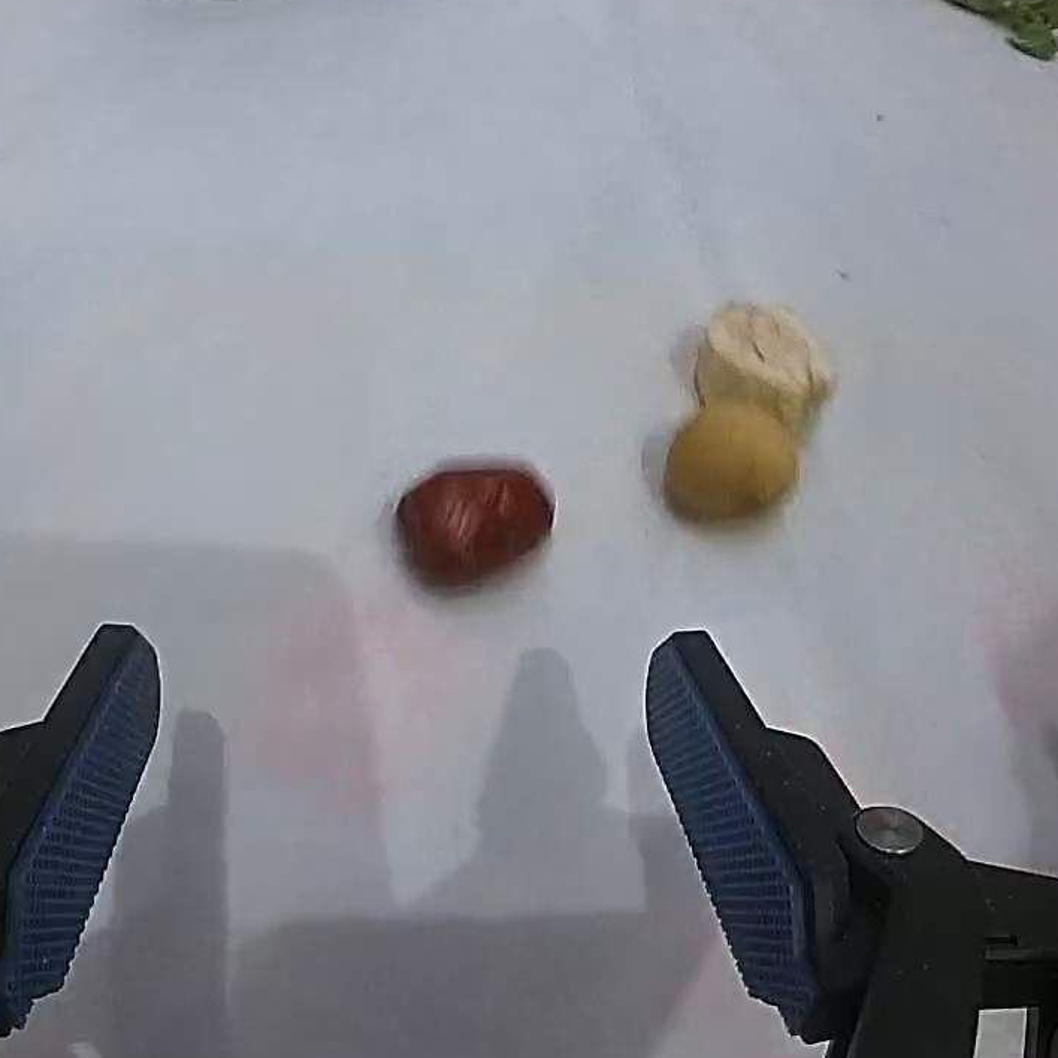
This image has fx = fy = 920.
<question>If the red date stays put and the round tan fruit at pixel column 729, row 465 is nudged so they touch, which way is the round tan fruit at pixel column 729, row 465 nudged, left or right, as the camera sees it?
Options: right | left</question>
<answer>left</answer>
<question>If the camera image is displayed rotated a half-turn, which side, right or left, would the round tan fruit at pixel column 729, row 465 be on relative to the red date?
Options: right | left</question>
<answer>left</answer>
